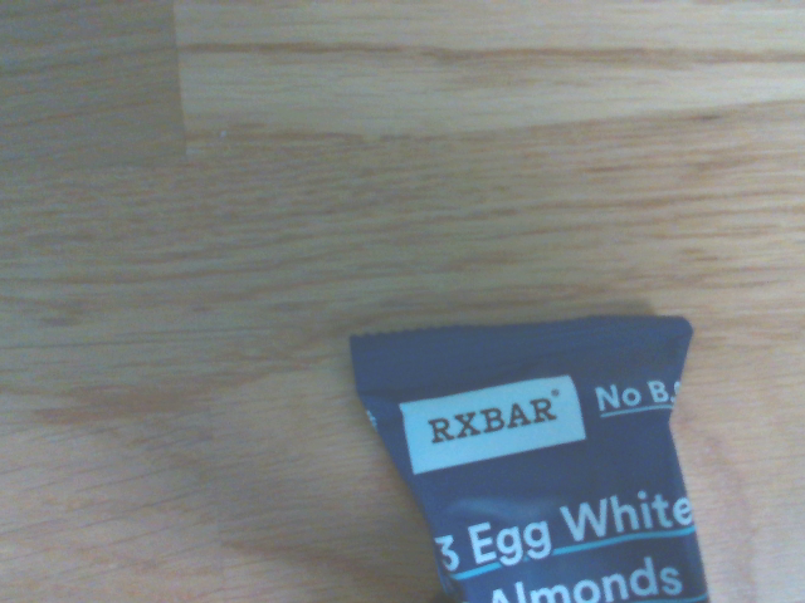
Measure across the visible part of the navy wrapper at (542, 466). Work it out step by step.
Real span ~ 5.2 cm
Edges: (401, 476), (677, 458)
Apparent span = sqrt((677 - 401)**2 + (476 - 458)**2) = 277 px
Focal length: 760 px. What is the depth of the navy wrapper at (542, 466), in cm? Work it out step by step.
Distance = focal length * real span / apparent span = 760 * 5.2 / 277 = 14.3 cm
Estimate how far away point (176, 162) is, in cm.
15.9
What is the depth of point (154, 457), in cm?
15.3
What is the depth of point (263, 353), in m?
0.156
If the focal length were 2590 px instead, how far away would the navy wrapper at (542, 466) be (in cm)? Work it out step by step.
Distance = focal length * real span / apparent span = 2590 * 5.2 / 277 = 48.6 cm
